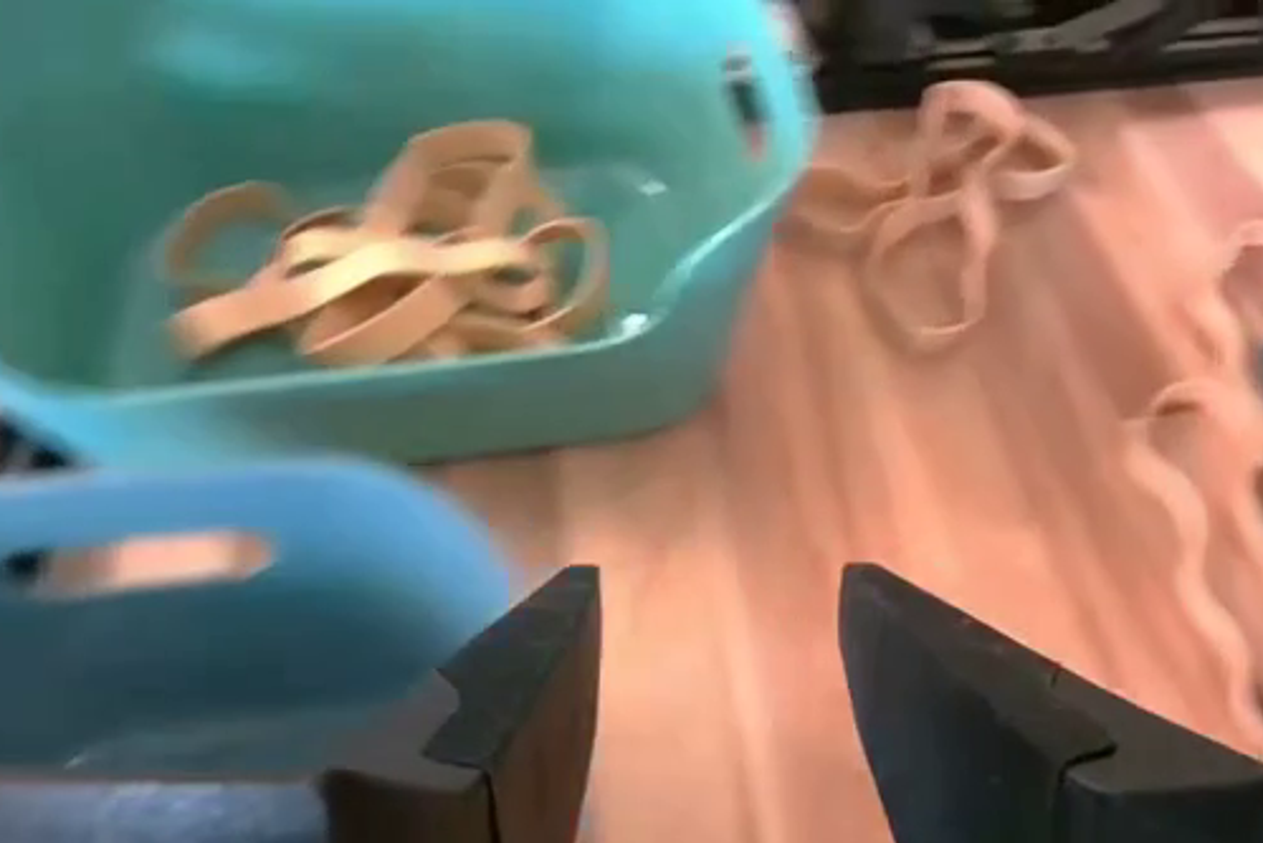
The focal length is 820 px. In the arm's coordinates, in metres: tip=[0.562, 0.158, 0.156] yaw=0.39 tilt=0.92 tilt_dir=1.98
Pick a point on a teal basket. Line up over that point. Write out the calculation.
Teal basket: pixel (163, 99)
Going straight down, the gripper lands at: (710, 821)
Error right in the picture ≈ -0.215 m
Error up in the picture ≈ 0.261 m
Picture right, in the arm's axes = (cos(yaw), sin(yaw)) = (cos(0.39), sin(0.39)) = (0.925, 0.380)
Picture up, in the arm's axes = (-sin(yaw), cos(yaw)) = (-0.380, 0.925)
Move = error right × picture right + error up × picture up = -0.215 × (0.925, 0.380) + 0.261 × (-0.380, 0.925) = (-0.298, 0.160) m
Goal = tip + move = (0.562, 0.158) + (-0.298, 0.160) = (0.264, 0.318) m
Length of the move = √((-0.298)² + 0.160²) = 0.338 m
Already lined up (within 0.02 m)? 0.338 ≥ 0.02, so no
